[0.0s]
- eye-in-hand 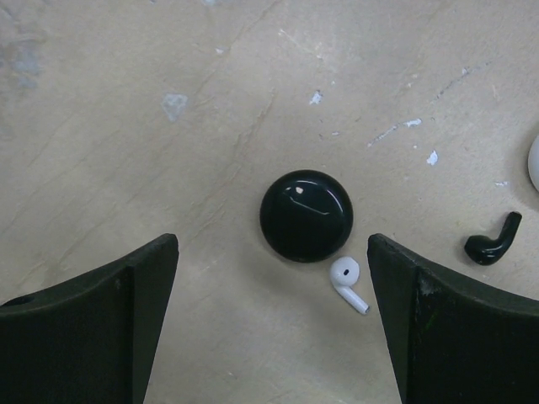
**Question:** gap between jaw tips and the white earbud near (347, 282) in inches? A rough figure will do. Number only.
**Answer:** 2

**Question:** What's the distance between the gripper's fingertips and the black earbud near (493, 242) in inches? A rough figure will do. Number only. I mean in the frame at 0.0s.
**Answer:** 4

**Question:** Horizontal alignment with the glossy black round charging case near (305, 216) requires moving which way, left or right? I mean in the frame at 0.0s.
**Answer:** right

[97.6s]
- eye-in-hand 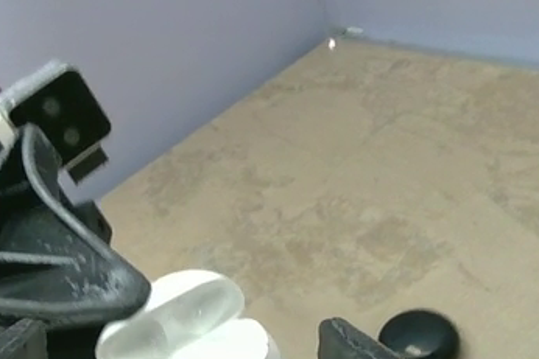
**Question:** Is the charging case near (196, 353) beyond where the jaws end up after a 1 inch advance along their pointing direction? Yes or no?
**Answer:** no

